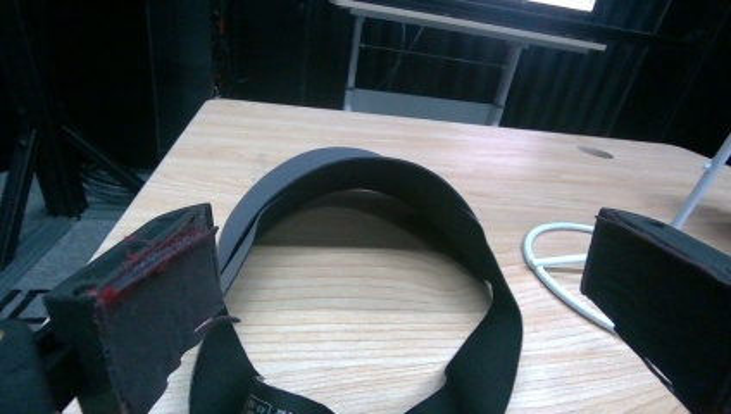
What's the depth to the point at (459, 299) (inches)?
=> 8.6 in from the camera.
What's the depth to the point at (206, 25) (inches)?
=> 50.1 in from the camera.
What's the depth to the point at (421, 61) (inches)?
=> 76.1 in from the camera.
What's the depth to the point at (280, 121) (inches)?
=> 17.9 in from the camera.
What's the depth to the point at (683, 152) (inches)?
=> 25.0 in from the camera.
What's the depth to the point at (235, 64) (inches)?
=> 74.4 in from the camera.
